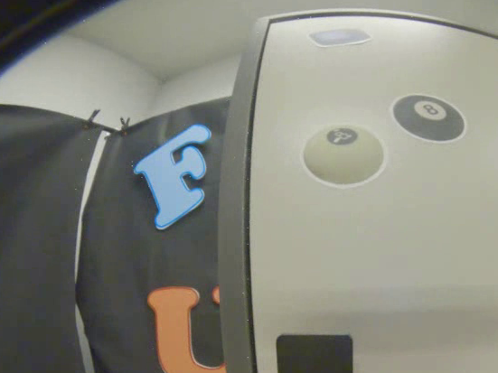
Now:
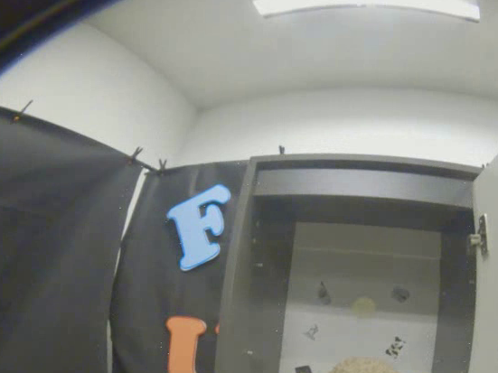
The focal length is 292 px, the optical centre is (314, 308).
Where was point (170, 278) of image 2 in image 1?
[145, 243]
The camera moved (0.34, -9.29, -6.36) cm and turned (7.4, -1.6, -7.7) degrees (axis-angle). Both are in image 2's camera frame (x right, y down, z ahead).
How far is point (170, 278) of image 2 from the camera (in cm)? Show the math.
Match in image 1: (145, 243)
Lens distortion: too large to triangulate
Estimated depth ~ 90.2 cm
